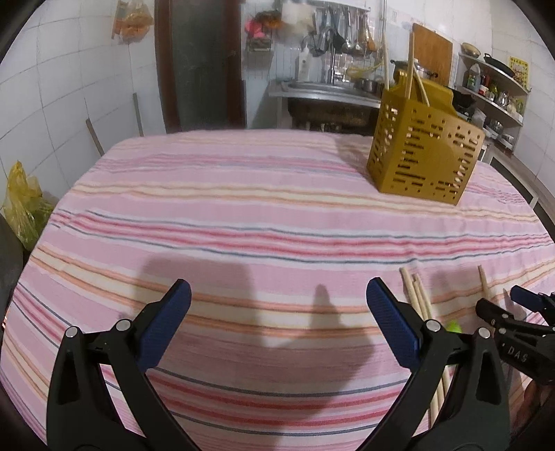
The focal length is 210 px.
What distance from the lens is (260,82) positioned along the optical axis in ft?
4.04

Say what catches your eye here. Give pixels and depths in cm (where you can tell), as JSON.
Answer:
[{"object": "mustard-yellow perforated utensil holder", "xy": [425, 154], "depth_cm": 21.2}, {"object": "table", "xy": [242, 208], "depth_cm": 22.0}, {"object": "yellow bag", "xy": [22, 204]}, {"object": "steel sink", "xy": [326, 90]}, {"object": "single chopstick", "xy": [484, 282]}]

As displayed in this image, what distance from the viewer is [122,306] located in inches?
5.07

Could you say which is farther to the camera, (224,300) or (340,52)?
(340,52)

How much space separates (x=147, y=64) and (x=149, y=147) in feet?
4.66

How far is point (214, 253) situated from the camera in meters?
0.18

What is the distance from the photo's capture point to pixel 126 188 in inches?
9.50

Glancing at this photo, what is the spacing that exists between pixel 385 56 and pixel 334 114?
82.4 cm

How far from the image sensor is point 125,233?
18.4 centimetres

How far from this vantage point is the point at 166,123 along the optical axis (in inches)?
55.07

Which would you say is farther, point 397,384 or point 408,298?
point 408,298

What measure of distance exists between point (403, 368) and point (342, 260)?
0.11 metres

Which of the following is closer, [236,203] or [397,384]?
[397,384]

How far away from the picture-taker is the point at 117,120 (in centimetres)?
105.0

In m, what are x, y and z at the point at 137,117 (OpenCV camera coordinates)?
(-1.103, -0.821, 1.284)

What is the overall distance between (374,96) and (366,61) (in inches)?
14.35

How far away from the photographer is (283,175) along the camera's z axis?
26.8 cm

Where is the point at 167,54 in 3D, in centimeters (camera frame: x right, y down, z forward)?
(-77.9, -118.3, 102.2)
